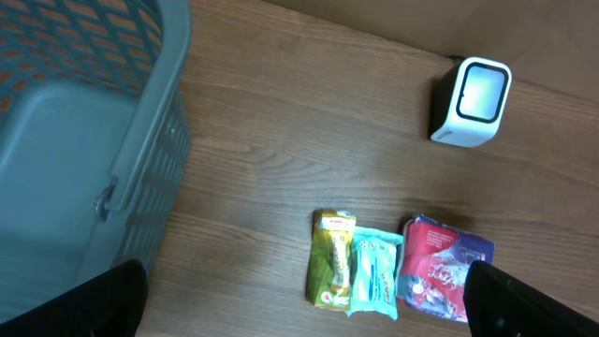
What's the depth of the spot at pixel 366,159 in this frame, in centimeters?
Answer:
49.7 centimeters, roughly.
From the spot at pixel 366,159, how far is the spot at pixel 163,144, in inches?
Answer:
I get 12.6 inches.
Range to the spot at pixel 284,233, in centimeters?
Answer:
Depth: 45.8 centimeters.
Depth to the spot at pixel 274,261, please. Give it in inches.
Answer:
Maybe 17.7 inches.
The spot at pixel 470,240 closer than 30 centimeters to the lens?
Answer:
No.
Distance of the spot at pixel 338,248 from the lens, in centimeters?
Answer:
It's 41.5 centimeters away.
